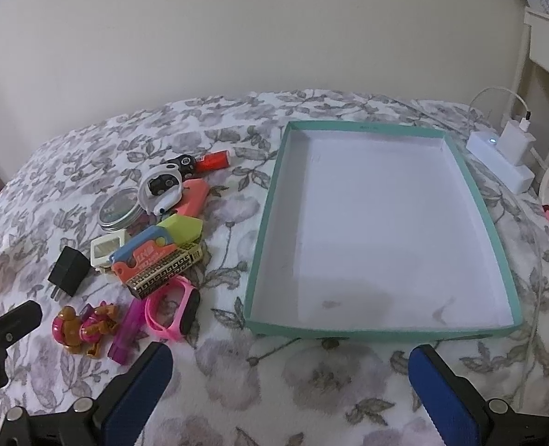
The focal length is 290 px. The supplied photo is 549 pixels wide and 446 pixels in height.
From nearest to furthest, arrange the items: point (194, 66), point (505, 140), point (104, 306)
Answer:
1. point (104, 306)
2. point (505, 140)
3. point (194, 66)

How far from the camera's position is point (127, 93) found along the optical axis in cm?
62.1

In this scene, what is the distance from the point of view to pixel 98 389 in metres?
0.193

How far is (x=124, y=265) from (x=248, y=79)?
47.6 cm

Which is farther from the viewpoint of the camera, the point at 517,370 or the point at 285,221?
the point at 285,221

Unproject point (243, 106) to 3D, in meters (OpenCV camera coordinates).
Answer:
(-0.062, -0.227, 0.518)

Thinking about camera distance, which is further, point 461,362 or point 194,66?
point 194,66

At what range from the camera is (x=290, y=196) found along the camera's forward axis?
32.0cm

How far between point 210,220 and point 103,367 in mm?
194

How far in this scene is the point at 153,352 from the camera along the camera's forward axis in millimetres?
90

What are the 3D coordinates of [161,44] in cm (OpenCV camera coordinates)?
(-25.8, -41.7, 52.2)

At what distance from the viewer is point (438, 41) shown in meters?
0.411

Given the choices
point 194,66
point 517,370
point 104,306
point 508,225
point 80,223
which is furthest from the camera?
point 194,66

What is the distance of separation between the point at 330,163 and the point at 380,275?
0.558 feet

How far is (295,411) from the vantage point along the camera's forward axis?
173mm

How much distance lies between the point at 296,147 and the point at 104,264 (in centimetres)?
28.4

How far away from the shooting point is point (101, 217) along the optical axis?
0.308m

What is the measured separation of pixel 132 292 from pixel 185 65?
54.3 cm

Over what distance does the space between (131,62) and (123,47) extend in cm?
5.0

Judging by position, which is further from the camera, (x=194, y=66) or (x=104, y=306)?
(x=194, y=66)

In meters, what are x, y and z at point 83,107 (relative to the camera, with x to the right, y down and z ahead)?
(-0.559, -0.362, 0.654)

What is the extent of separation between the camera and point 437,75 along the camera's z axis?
459mm

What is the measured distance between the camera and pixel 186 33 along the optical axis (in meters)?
0.502
